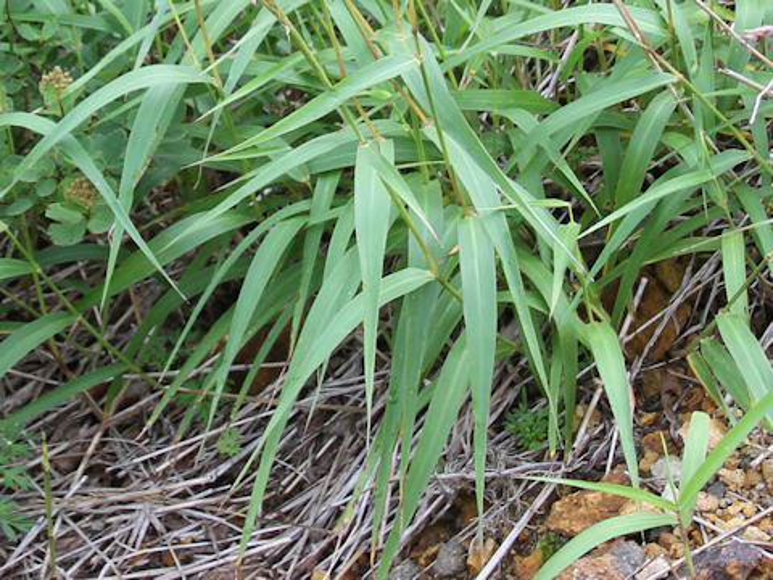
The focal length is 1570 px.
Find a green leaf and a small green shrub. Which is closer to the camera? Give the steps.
Green leaf: at (479, 329), depth ≈ 93.4 cm
Small green shrub: at (529, 426), depth ≈ 110.8 cm
Depths: 93.4 < 110.8
Closer: green leaf
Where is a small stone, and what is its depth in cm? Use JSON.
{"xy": [586, 508], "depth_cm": 101.8}
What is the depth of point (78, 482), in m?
1.197
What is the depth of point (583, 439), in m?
1.087
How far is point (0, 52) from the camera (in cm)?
115.0
